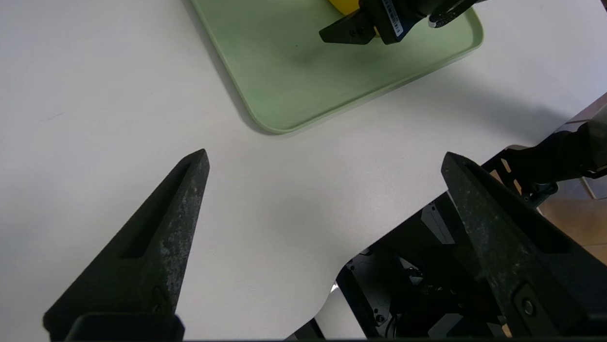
The point at (125, 279) is how far from the camera?
[A] 4.1 centimetres
[B] 6.8 centimetres

[B]

The point at (522, 136) is how far from the camera?
[A] 45.1 centimetres
[B] 73.2 centimetres

[A]

The point at (197, 253) is how far from the camera?
[A] 47.8 centimetres
[B] 151.0 centimetres
[C] 85.0 centimetres
[D] 26.9 centimetres

[D]

